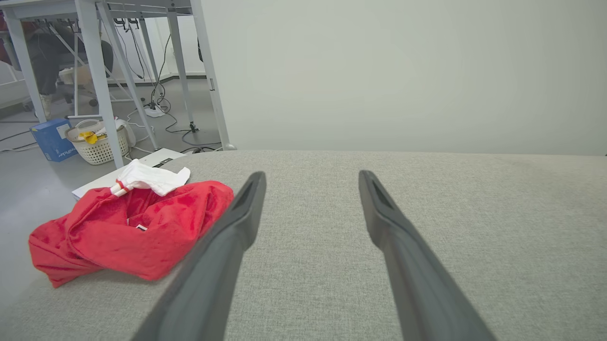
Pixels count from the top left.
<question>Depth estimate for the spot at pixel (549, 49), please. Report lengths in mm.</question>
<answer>471mm</answer>
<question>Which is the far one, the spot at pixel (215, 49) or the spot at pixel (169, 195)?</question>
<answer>the spot at pixel (215, 49)</answer>
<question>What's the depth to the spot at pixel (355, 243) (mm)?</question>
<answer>248mm</answer>
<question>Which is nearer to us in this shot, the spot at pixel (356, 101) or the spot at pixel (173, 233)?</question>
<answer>the spot at pixel (173, 233)</answer>
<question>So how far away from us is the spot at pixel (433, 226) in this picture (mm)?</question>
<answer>264mm</answer>
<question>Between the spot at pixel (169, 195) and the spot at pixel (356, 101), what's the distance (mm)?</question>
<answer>477mm</answer>
